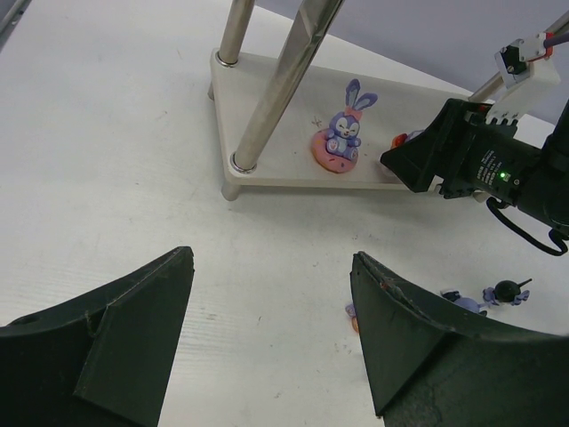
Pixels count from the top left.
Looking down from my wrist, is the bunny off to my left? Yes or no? No.
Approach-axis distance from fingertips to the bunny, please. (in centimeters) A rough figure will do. 25
